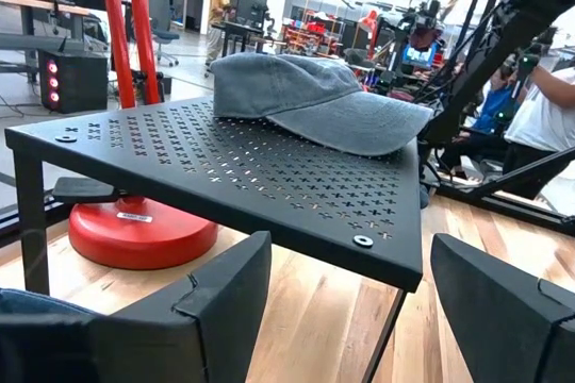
Is the hat at pixel (299,90) sitting left or right of the fingertips?
(A) right
(B) left
B
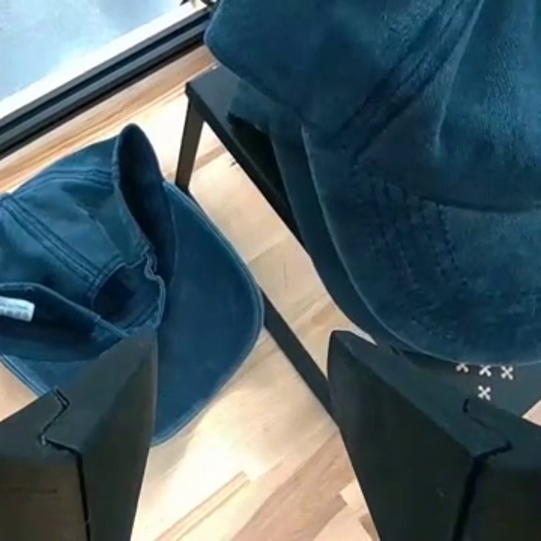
Is the hat at pixel (99,262) sitting left or right of the fingertips?
(A) right
(B) left
B
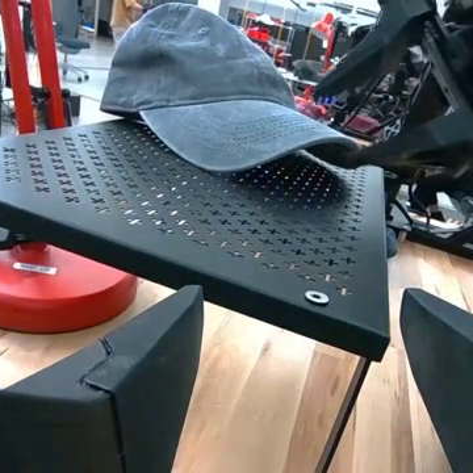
Is the hat at pixel (202,84) sitting left or right of the fingertips?
(A) right
(B) left
B
